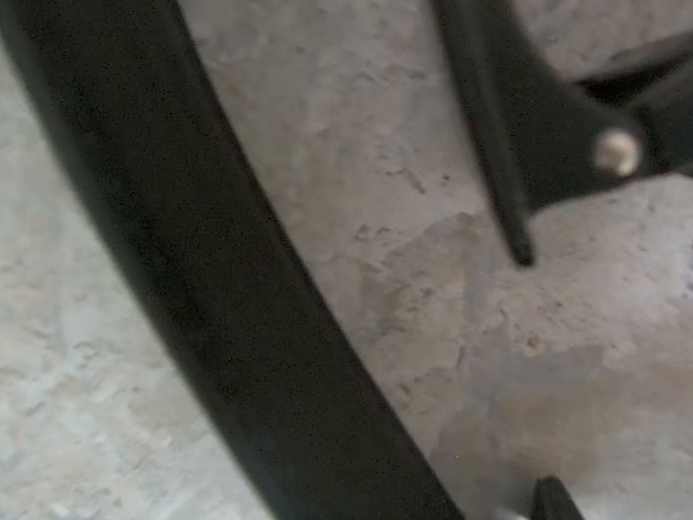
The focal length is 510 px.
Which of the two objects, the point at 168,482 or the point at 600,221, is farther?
the point at 168,482

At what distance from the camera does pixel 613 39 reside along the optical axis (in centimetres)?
7.1

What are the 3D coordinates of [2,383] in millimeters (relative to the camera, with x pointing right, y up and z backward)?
(-59, -19, -111)

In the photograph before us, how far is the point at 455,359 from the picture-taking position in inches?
3.62

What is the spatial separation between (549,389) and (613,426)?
0.56 inches

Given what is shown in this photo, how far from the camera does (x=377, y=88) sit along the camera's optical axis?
8.2 cm

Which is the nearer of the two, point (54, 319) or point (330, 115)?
point (330, 115)

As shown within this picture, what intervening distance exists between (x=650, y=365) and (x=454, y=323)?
0.04 m

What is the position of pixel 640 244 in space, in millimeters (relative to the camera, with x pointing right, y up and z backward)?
(51, 2, -79)

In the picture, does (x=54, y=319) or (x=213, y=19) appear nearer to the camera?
(x=213, y=19)

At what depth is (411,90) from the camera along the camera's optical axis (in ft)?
0.27

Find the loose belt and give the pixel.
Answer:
(136, 107)

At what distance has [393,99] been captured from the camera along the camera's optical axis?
0.269ft

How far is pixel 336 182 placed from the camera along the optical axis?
0.09 m

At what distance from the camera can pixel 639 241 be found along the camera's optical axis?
7.9 cm

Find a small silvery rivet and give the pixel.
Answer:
[616,149]

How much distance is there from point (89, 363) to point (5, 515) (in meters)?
0.04

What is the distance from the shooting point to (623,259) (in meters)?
0.08
